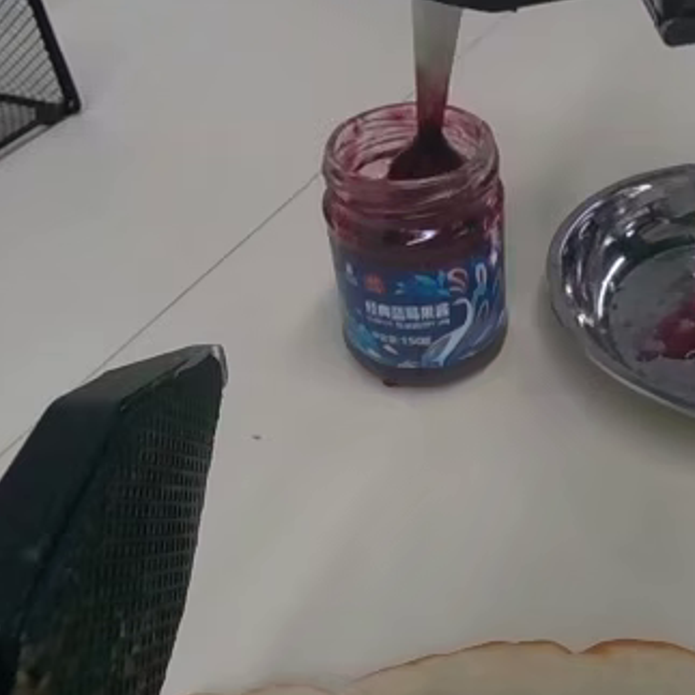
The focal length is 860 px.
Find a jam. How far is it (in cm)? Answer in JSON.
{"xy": [414, 196], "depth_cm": 23.4}
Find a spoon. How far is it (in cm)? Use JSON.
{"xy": [431, 100], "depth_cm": 24.5}
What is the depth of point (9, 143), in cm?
43.6
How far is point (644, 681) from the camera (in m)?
0.19
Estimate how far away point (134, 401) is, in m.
0.08
